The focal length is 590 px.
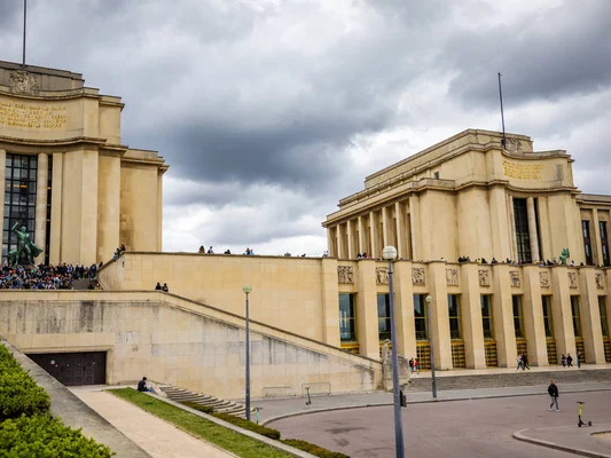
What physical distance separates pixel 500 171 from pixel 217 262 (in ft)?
131

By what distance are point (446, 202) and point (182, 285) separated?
39.4 m

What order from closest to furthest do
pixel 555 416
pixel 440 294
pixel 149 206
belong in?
pixel 555 416 < pixel 440 294 < pixel 149 206

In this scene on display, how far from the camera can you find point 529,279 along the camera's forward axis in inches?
2183

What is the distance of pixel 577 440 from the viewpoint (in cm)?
2098

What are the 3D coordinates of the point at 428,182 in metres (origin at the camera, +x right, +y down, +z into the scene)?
(14.54, -5.50, 69.28)

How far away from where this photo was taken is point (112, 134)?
189ft

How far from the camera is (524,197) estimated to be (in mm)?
72189

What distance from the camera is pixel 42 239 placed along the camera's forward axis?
54138 mm

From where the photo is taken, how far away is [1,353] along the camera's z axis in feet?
48.7

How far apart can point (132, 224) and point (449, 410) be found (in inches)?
1585

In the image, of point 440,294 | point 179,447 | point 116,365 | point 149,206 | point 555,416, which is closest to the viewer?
point 179,447

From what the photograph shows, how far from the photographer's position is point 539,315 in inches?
2159

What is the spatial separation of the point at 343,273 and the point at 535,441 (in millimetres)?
28350

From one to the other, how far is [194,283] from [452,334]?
80.9ft

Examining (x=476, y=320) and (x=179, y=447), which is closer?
(x=179, y=447)

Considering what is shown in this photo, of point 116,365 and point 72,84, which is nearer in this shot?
point 116,365

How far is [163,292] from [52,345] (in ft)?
21.3

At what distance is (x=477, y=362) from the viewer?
5115cm

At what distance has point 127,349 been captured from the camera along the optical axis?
108ft

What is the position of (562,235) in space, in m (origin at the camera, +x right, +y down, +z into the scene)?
(31.48, 0.78, 71.53)

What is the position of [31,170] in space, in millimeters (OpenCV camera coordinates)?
(-26150, -5633, 56058)

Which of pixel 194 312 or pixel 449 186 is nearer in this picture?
pixel 194 312
